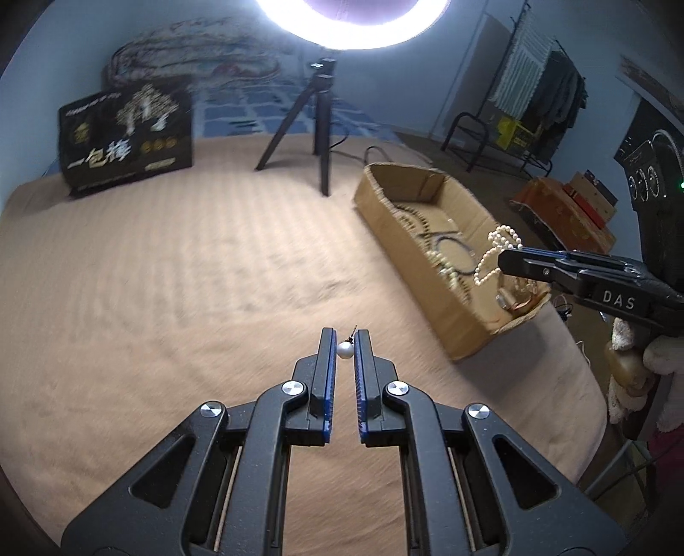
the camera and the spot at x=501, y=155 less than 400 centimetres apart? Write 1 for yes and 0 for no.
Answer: 1
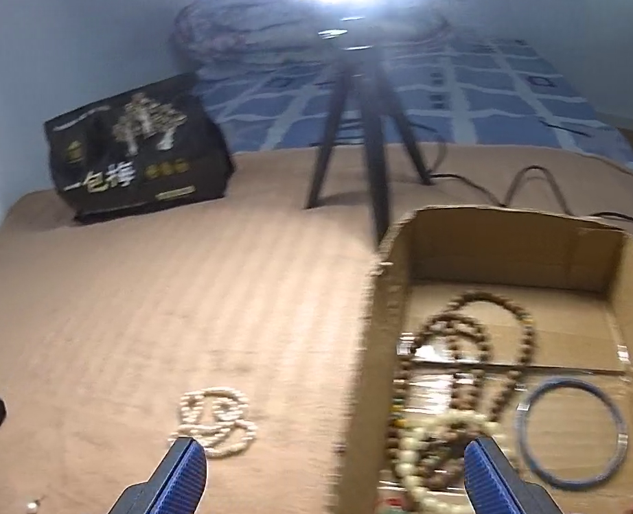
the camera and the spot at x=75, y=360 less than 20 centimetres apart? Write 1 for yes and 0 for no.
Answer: 0
